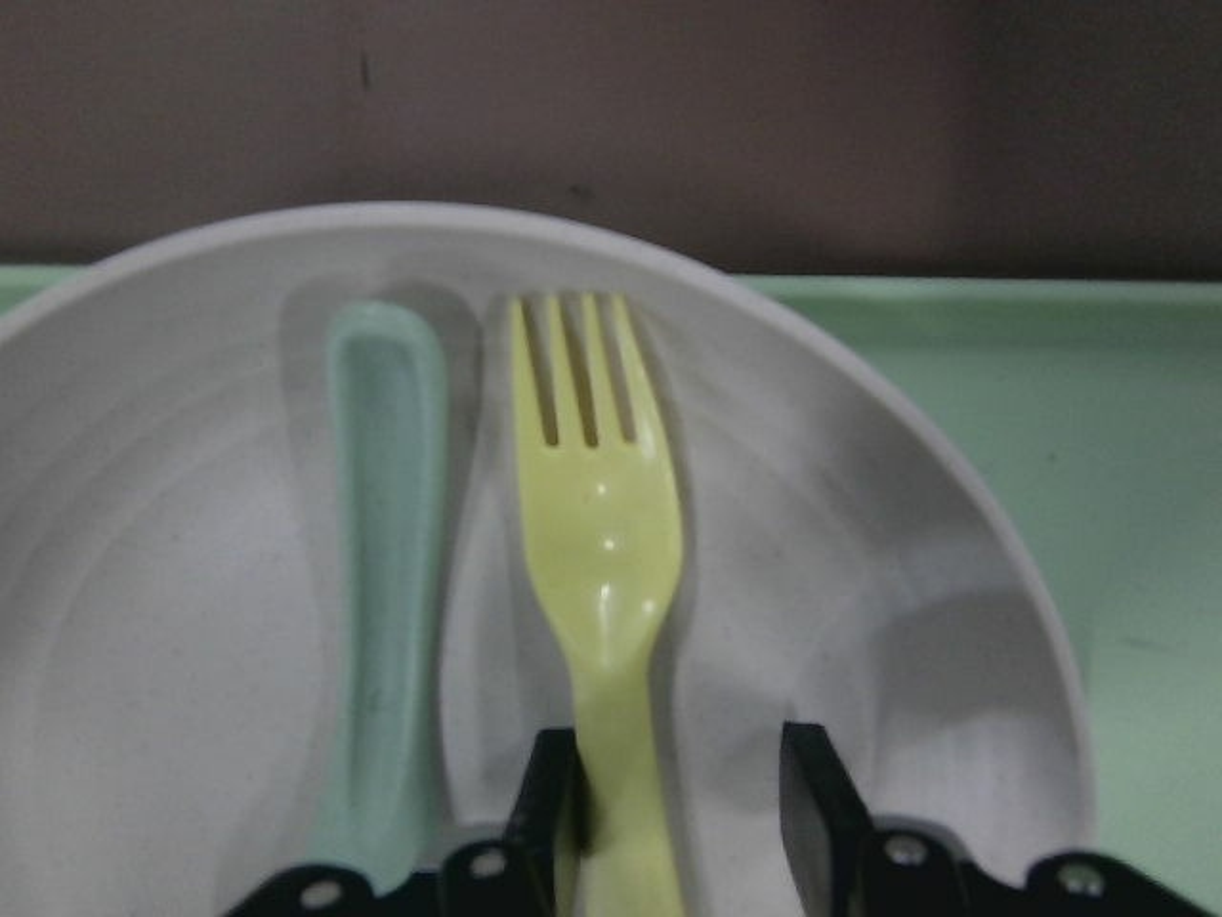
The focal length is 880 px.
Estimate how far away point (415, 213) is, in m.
0.122
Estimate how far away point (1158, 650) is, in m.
0.158
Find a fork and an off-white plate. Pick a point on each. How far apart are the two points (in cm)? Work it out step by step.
Fork: at (596, 476), depth ≈ 14.0 cm
Off-white plate: at (863, 597), depth ≈ 14.9 cm
Offset across the image ≈ 4.9 cm
Depth offset = 14.9 − 14.0 = 0.9 cm
Straight-line distance = √(offset across the image² + depth offset²) = √(4.9² + 0.9²) = 5.0 cm
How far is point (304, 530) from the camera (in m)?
0.143
